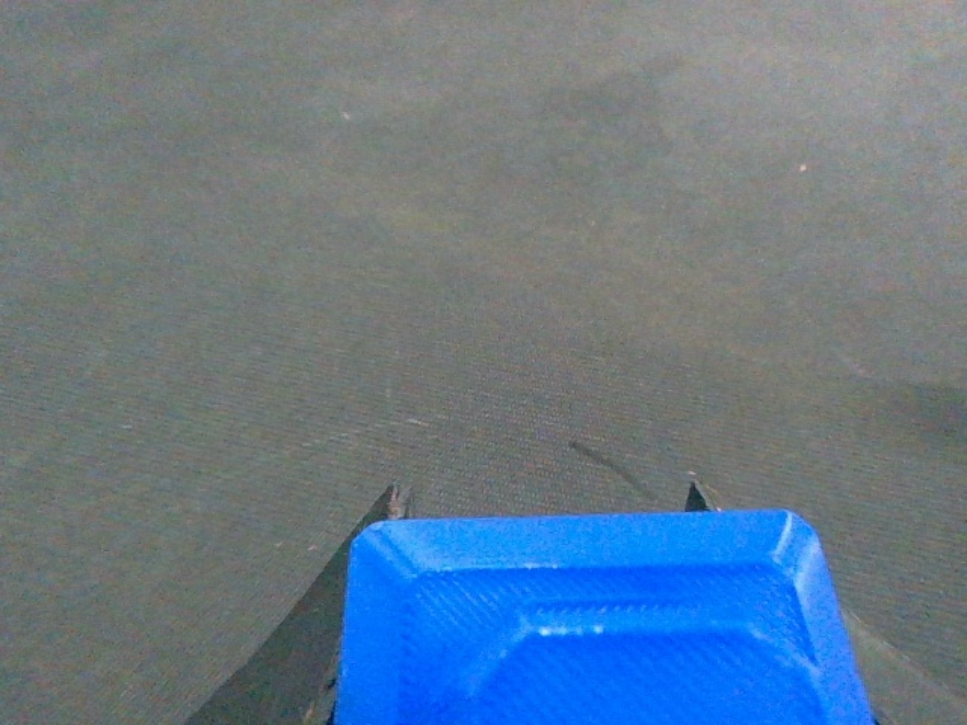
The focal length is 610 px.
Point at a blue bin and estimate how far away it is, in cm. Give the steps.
Pixel: (632, 618)
Endpoints: (345, 617), (839, 617)
Apparent span = 839 − 345 = 494 px
True span ≈ 5.0 cm
Distance from the camera = focal length × true span / apparent span = 610 × 5.0 / 494 = 6.2 cm
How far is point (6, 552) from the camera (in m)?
0.21
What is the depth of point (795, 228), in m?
0.33
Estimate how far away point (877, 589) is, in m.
0.20
